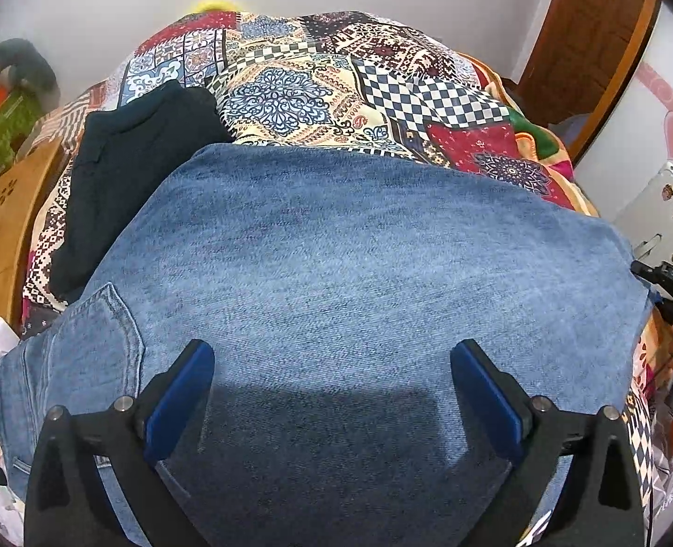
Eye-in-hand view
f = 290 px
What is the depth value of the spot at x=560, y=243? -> 16.8 cm or so.
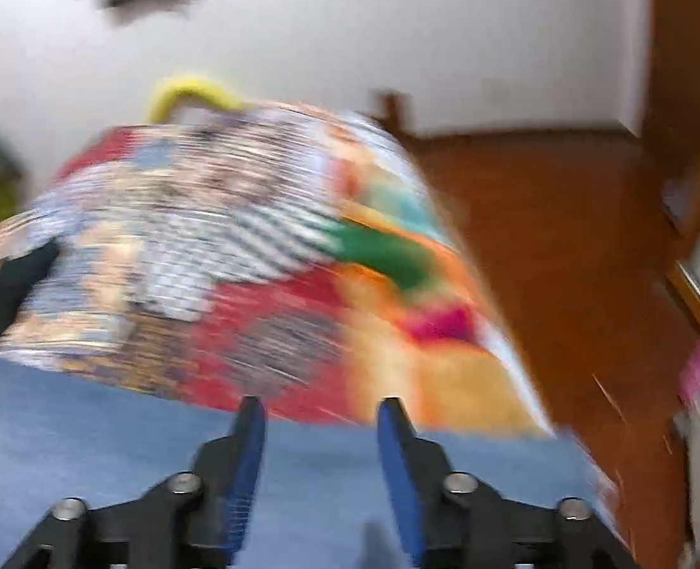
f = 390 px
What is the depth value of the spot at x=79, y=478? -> 20.0 cm or so.
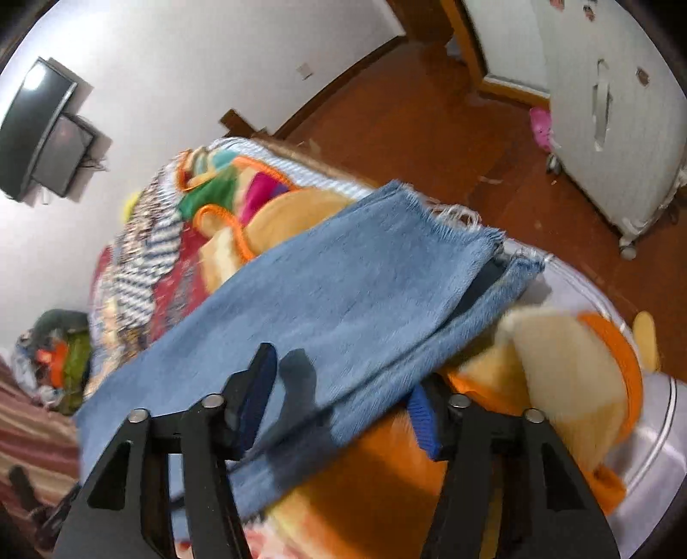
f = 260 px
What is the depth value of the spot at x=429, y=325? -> 10.9 cm or so.
